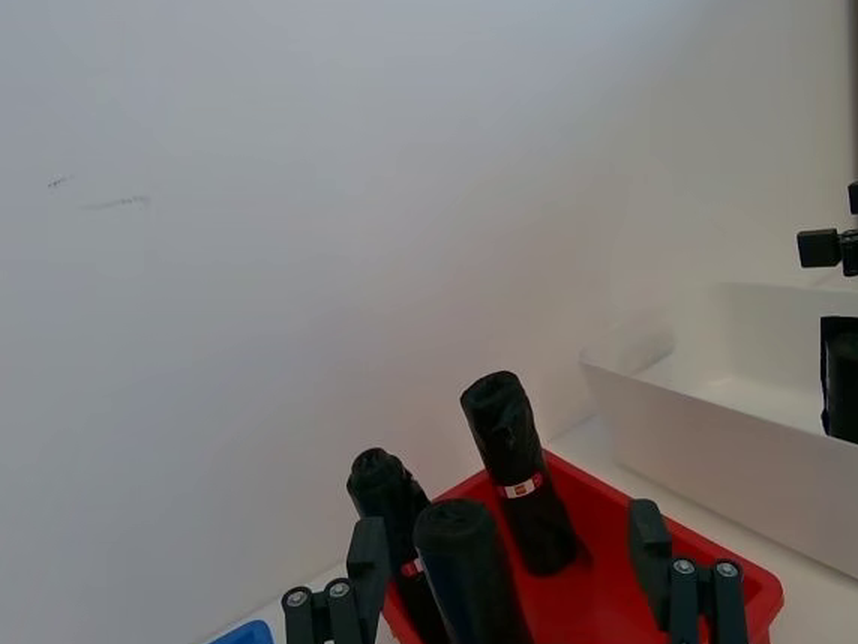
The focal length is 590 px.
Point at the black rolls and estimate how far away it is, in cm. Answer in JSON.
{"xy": [473, 575], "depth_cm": 27.7}
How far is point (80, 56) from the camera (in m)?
0.389
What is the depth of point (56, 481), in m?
0.423
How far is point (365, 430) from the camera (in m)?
0.534
